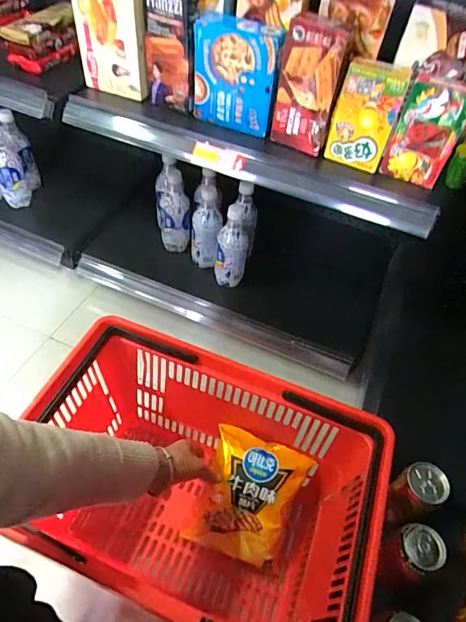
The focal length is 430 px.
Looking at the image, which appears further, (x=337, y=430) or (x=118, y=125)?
(x=118, y=125)

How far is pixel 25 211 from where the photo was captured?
3.794ft

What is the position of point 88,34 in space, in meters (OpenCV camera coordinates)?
(-0.248, -0.475, 0.743)

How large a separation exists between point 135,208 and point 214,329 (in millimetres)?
471

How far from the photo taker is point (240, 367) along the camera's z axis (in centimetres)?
66.7

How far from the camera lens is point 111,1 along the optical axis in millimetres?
702

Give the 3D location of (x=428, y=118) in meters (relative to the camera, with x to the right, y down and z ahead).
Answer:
(0.295, -0.289, 0.652)

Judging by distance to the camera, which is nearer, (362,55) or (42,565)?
(42,565)

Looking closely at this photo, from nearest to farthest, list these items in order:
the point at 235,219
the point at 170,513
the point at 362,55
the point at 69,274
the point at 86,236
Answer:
the point at 362,55
the point at 170,513
the point at 235,219
the point at 69,274
the point at 86,236

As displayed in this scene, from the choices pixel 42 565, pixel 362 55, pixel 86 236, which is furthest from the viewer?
pixel 86 236

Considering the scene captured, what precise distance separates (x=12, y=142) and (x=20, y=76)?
20.5 cm

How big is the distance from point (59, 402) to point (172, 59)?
1.920 ft

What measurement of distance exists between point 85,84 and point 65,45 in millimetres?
94

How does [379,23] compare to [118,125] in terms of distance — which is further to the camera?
[118,125]

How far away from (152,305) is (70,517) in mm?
453

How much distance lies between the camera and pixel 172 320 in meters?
0.981

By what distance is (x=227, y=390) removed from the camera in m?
0.681

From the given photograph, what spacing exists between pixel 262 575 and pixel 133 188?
3.128 feet

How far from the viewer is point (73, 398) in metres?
0.646

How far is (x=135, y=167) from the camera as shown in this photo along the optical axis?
1.145 m

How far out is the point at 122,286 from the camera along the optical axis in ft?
3.253

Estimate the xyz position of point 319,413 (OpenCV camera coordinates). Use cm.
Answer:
(12.8, 15.2, 64.1)

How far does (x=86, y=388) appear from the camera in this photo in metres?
0.672
